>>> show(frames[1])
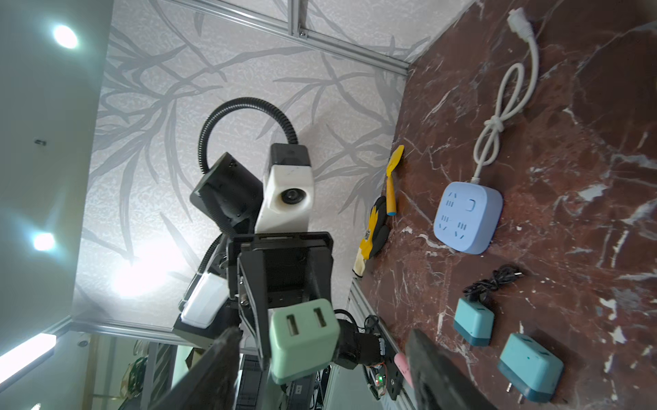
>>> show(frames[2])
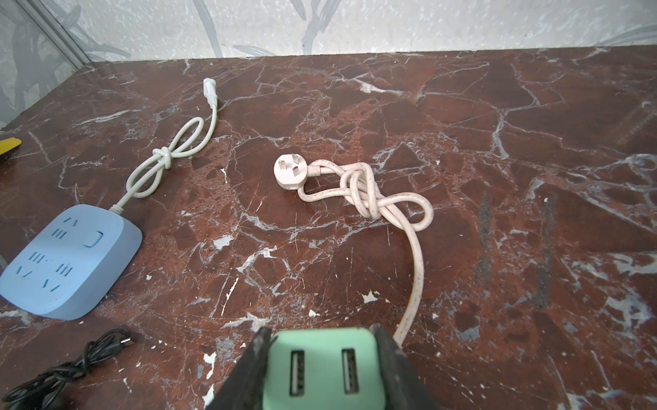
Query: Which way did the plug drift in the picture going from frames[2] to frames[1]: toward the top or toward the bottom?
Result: Toward the bottom
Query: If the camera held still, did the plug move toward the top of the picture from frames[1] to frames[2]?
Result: Yes
